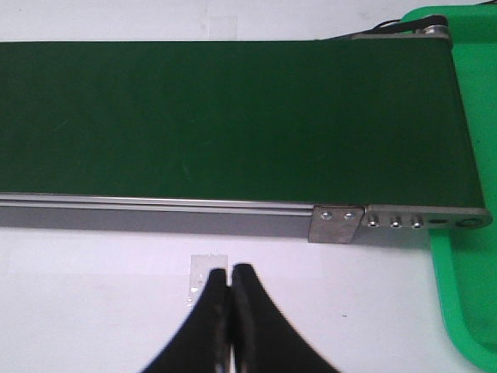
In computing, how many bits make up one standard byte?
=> One standard byte is made up of eight bits.
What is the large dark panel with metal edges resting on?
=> It is resting on a white surface.
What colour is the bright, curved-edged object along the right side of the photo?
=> It is bright green.
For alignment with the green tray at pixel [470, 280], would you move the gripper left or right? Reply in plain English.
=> Going by the photo, right.
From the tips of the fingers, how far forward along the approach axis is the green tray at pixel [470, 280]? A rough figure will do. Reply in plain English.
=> Something like 177 millimetres.
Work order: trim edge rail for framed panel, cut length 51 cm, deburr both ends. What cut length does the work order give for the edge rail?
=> 51 cm
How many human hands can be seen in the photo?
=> None
